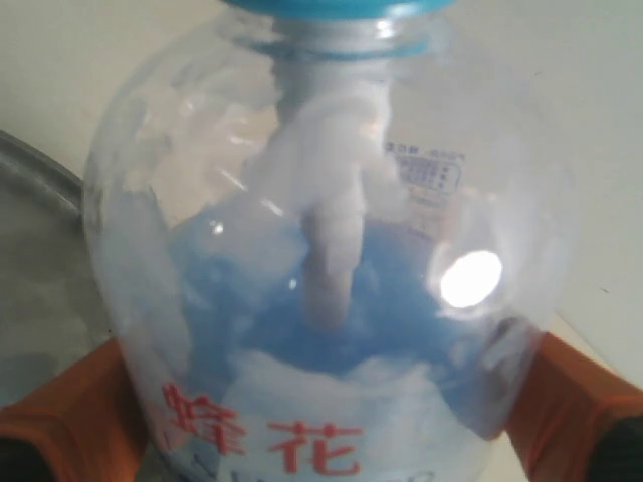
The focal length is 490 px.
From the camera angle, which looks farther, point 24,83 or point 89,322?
point 24,83

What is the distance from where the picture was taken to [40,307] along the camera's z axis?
0.695 feet

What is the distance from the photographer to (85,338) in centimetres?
21.4

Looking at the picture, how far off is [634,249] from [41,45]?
423 millimetres

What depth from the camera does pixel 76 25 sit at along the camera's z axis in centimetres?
32.9

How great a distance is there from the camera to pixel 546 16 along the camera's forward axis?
1.077 feet

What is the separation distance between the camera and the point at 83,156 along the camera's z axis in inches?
10.76

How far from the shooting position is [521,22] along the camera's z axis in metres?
0.337

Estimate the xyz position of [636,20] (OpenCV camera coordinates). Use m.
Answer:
(0.194, -0.124, 0.305)

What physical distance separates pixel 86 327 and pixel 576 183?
334 mm

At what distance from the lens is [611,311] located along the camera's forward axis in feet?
1.303

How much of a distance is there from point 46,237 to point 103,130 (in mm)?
84

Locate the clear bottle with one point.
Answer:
(332,282)

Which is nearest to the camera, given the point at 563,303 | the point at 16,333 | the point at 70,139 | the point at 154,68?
the point at 16,333

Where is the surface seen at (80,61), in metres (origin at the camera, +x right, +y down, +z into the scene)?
(-0.149, -0.101, 0.313)

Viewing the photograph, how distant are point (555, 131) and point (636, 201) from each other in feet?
0.243

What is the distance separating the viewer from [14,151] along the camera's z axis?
0.238 metres

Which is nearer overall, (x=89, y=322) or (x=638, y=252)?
(x=89, y=322)
